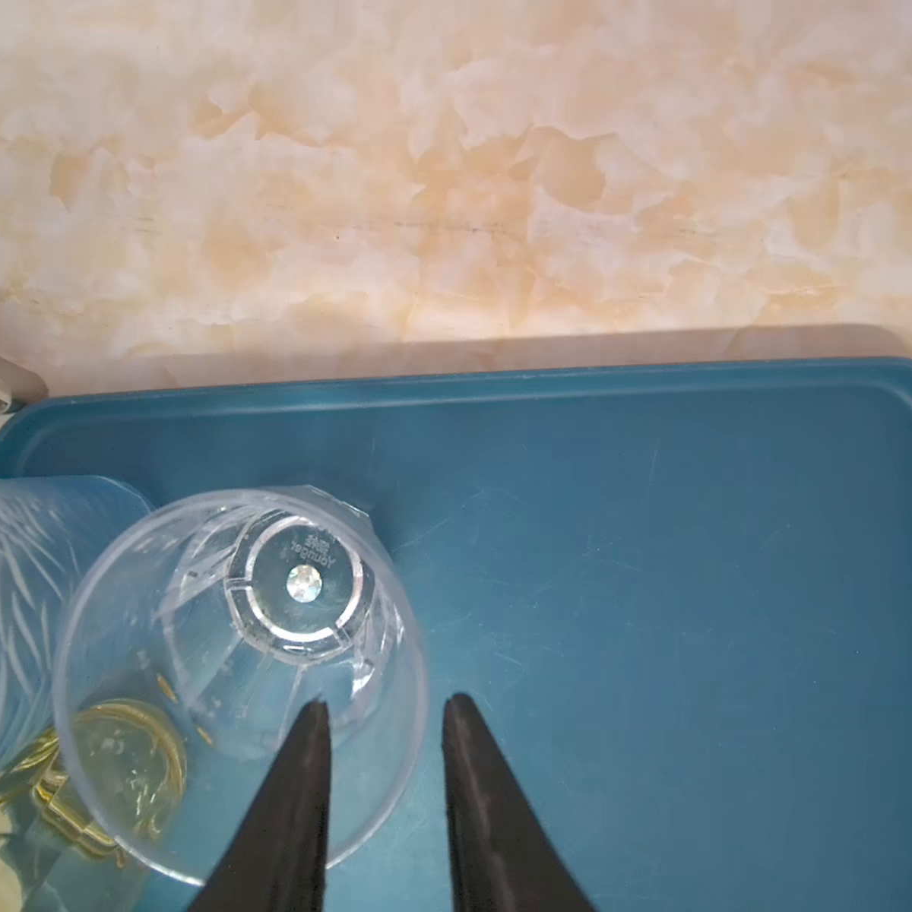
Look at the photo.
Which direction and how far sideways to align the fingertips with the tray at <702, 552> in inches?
5 to the right
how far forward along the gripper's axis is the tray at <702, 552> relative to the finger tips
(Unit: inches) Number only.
4
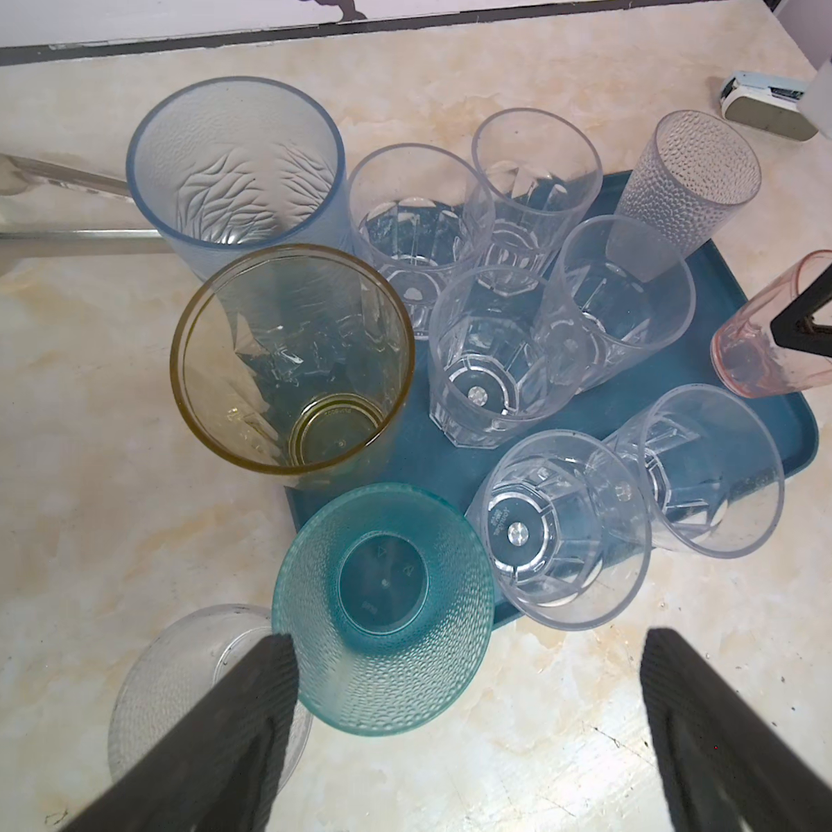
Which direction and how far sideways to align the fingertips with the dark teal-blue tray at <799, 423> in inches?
10 to the right
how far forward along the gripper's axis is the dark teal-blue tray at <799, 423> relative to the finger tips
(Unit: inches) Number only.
10
